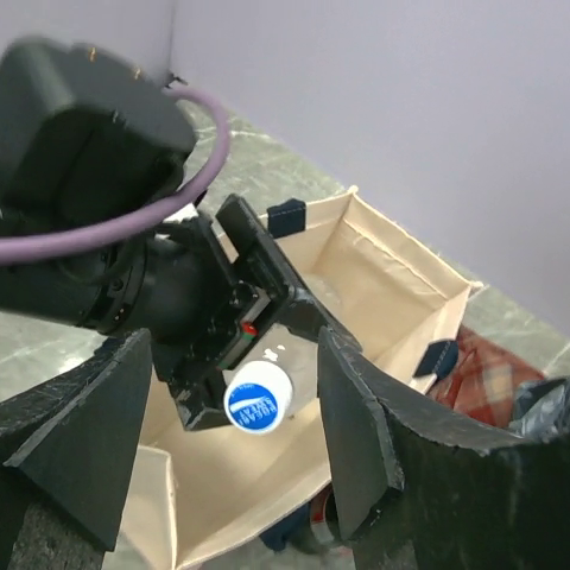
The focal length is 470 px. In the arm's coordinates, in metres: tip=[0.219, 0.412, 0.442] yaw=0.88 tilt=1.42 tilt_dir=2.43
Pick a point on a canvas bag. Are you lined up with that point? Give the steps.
Canvas bag: pixel (207, 489)
Spot straight below the gripper: (184, 498)
Offset right in the picture ≈ 0.024 m
Offset up in the picture ≈ 0.010 m
Picture right, in the arm's axes = (cos(yaw), sin(yaw)) = (cos(0.88), sin(0.88)) = (0.637, 0.771)
Picture up, in the arm's axes = (-sin(yaw), cos(yaw)) = (-0.771, 0.637)
Move = offset right × picture right + offset up × picture up = 0.024 × (0.637, 0.771) + 0.010 × (-0.771, 0.637) = (0.008, 0.025) m
Target = tip + move = (0.219, 0.412) + (0.008, 0.025) = (0.227, 0.437) m
Distance to move = √(0.008² + 0.025²) = 0.026 m
Lined up (within 0.02 m)? 0.026 ≥ 0.02, so no
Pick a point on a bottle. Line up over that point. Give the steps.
Bottle: pixel (272, 385)
Spot straight below the gripper: (184, 498)
Offset right in the picture ≈ 0.028 m
Offset up in the picture ≈ 0.012 m
Picture right, in the arm's axes = (cos(yaw), sin(yaw)) = (cos(0.88), sin(0.88)) = (0.637, 0.771)
Picture up, in the arm's axes = (-sin(yaw), cos(yaw)) = (-0.771, 0.637)
Move = offset right × picture right + offset up × picture up = 0.028 × (0.637, 0.771) + 0.012 × (-0.771, 0.637) = (0.009, 0.029) m
Target = tip + move = (0.219, 0.412) + (0.009, 0.029) = (0.228, 0.441) m
Distance to move = √(0.009² + 0.029²) = 0.030 m
Lined up before the move (within 0.02 m)? 0.030 ≥ 0.02, so no
